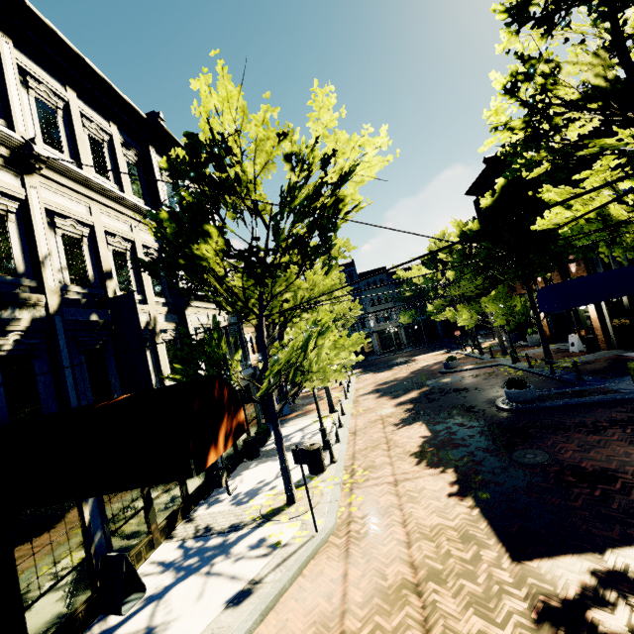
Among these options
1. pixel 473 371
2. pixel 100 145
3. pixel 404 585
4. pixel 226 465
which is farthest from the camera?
pixel 473 371

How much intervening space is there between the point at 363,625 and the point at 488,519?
340 centimetres

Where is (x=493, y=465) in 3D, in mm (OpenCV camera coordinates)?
(4885, 4092, 8758)

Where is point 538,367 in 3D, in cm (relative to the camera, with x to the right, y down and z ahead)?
(1207, 273, 1728)

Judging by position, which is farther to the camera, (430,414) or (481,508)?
(430,414)

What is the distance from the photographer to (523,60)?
900 cm

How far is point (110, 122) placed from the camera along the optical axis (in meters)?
10.8

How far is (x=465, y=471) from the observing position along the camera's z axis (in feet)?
28.9

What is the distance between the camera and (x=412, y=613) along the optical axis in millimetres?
4988

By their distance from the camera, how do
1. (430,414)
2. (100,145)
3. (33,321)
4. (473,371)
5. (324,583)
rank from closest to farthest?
(324,583) < (33,321) < (100,145) < (430,414) < (473,371)

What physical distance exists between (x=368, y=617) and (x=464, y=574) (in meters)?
1.81

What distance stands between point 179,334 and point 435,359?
2431 centimetres

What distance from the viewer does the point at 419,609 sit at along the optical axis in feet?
16.5

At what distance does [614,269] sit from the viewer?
1475 centimetres

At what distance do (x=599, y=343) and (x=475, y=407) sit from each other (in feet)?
32.8

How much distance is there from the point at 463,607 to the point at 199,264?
8.20 metres

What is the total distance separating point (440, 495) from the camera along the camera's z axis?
794cm

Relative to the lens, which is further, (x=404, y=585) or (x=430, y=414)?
(x=430, y=414)

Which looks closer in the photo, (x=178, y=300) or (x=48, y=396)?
(x=48, y=396)

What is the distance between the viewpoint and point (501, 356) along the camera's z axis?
74.4ft

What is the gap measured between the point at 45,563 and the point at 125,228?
8722 mm

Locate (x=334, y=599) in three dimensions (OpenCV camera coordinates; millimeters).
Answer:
(307, 5001, 5605)

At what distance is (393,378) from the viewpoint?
2491 cm
